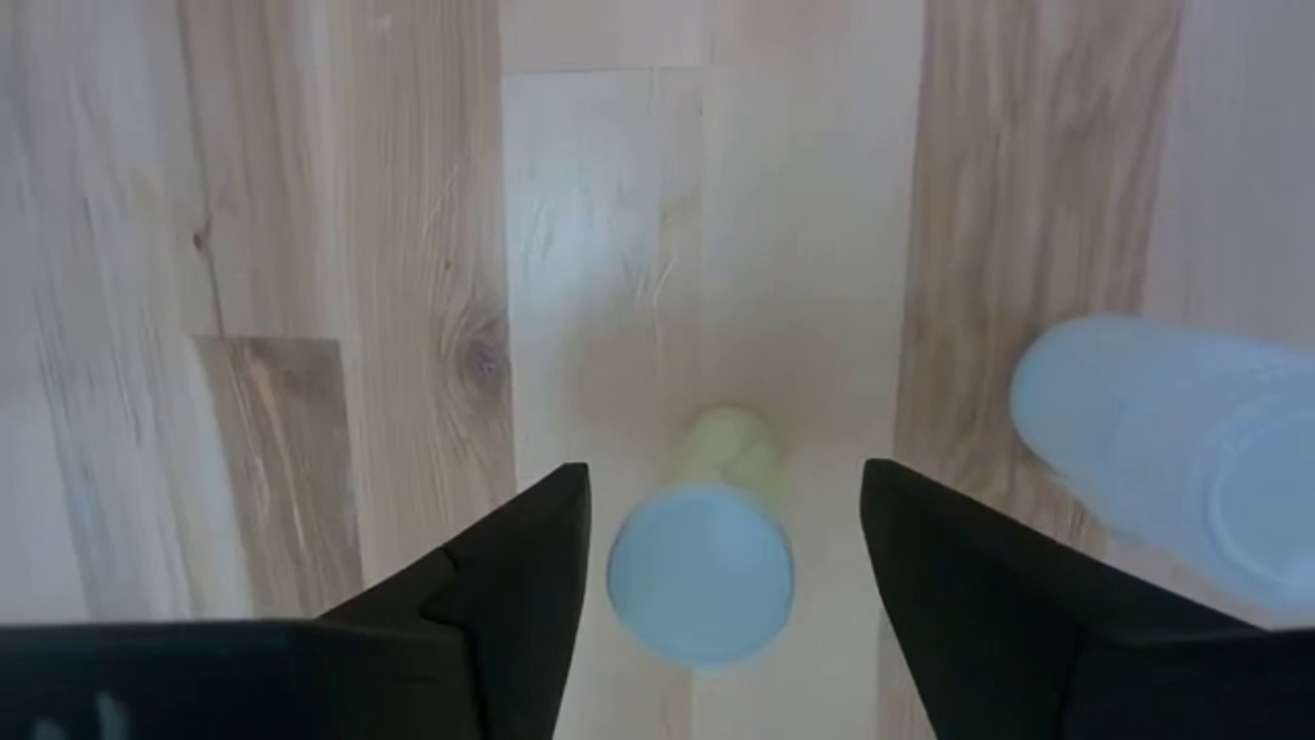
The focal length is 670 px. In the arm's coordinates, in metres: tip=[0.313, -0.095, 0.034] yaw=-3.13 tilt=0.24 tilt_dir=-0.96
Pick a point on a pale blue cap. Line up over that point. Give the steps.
Pale blue cap: at (701, 556)
Going straight down, the gripper lands at: (725, 492)
Offset right in the picture ~ -0.002 m
Offset up in the picture ~ -0.002 m
Picture right, in the arm's axes = (cos(yaw), sin(yaw)) = (cos(-3.13), sin(-3.13)) = (-1.000, -0.012)
Picture up, in the arm's axes = (-sin(yaw), cos(yaw)) = (0.012, -1.000)
Move = offset right * picture right + offset up * picture up = -0.002 * (-1.000, -0.012) + (-0.002) * (0.012, -1.000) = (0.002, 0.002) m
Goal = tip + move = (0.313, -0.095) + (0.002, 0.002) = (0.315, -0.093) m
Distance to move = sqrt(0.002**2 + 0.002**2) = 0.003 m
Lined up already (within 0.02 m)? 0.003 < 0.02, so yes
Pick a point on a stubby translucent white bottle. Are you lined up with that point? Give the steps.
Stubby translucent white bottle: at (1182, 463)
Going straight down, the gripper lands at: (725, 492)
Offset right in the picture ~ 0.059 m
Offset up in the picture ~ 0.011 m
Picture right, in the arm's axes = (cos(yaw), sin(yaw)) = (cos(-3.13), sin(-3.13)) = (-1.000, -0.012)
Picture up, in the arm's axes = (-sin(yaw), cos(yaw)) = (0.012, -1.000)
Move = offset right * picture right + offset up * picture up = 0.059 * (-1.000, -0.012) + 0.011 * (0.012, -1.000) = (-0.059, -0.012) m
Goal = tip + move = (0.313, -0.095) + (-0.059, -0.012) = (0.254, -0.107) m
Distance to move = sqrt((-0.059)**2 + (-0.012)**2) = 0.060 m
Lined up (within 0.02 m)? 0.060 >= 0.02, so no
